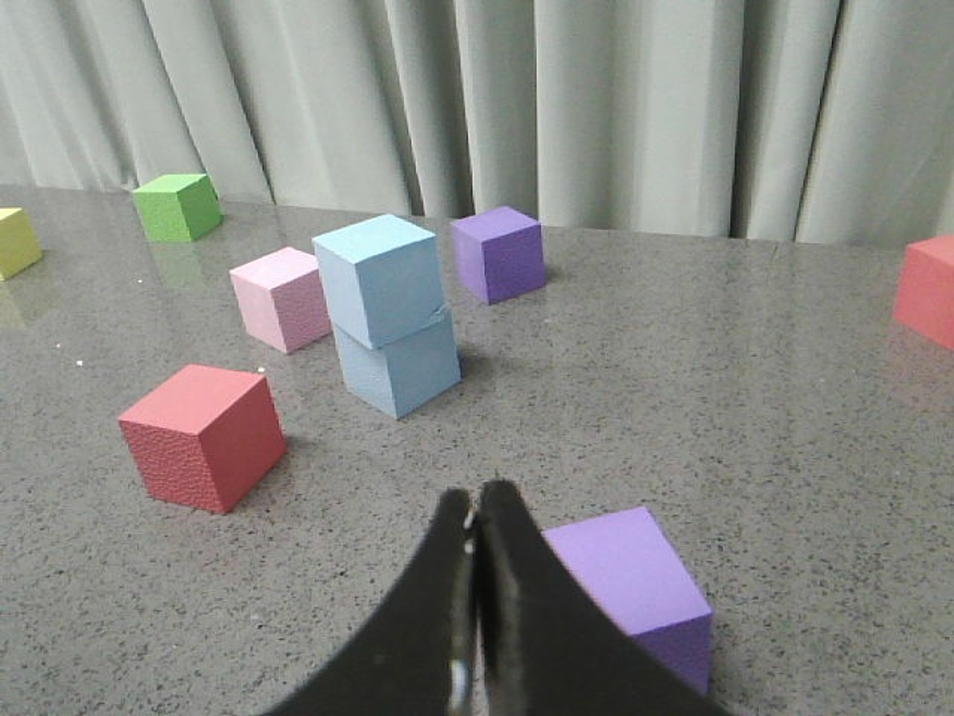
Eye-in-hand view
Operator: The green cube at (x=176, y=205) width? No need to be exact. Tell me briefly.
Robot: The green cube at (x=176, y=205): about 84 mm.
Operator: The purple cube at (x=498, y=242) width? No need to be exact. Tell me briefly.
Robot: The purple cube at (x=498, y=242): about 79 mm.
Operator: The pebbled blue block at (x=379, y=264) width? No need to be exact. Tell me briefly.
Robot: The pebbled blue block at (x=379, y=264): about 77 mm.
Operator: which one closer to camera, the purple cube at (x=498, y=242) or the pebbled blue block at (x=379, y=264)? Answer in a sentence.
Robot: That would be the pebbled blue block.
